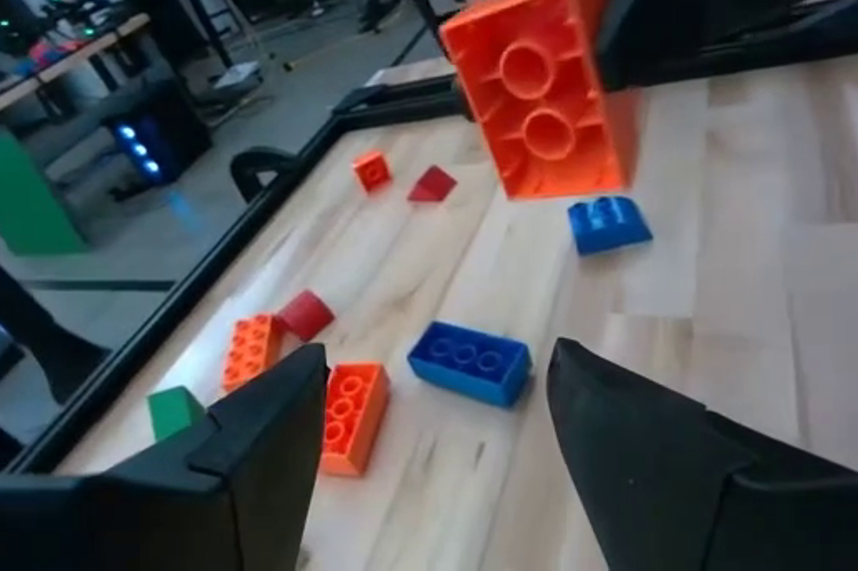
Question: How far should I advance the hand so its fingertips are level with the red block at (307, 315)? Answer in meters.
Answer: 0.271 meters

Question: How far should I advance the hand so its fingertips are level with the orange brick at (355, 403)? Answer in meters.
Answer: 0.174 meters

Question: Give me the in-plane correction for aiming the gripper at the orange brick at (355, 403). Answer in meters.
Answer: Left: 0.028 meters, down: 0.121 meters

Question: Looking at the image, is the red block at (307, 315) situated on the gripper's left or right?
Answer: Left

